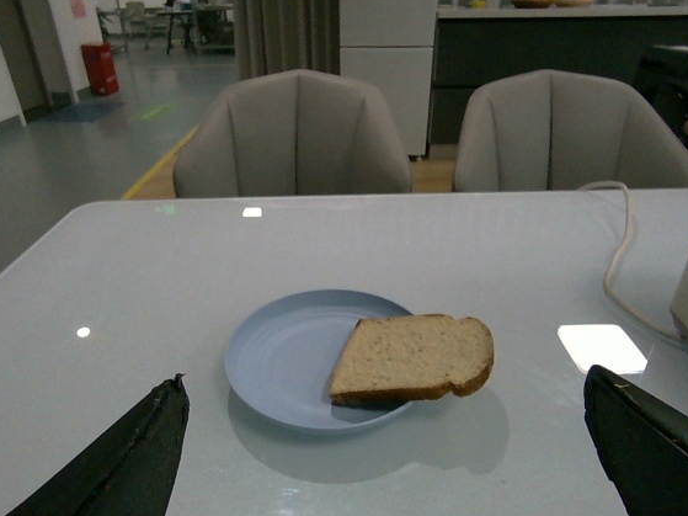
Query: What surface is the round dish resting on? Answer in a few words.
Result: A glossy white table
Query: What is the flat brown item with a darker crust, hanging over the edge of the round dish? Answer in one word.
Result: Bread
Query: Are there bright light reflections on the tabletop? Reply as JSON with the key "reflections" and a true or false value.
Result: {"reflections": true}
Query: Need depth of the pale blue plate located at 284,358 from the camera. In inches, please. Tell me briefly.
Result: I'd estimate 18.9 inches.
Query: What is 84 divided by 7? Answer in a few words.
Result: It is 12
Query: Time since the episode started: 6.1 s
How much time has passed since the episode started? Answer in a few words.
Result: 6.1 seconds
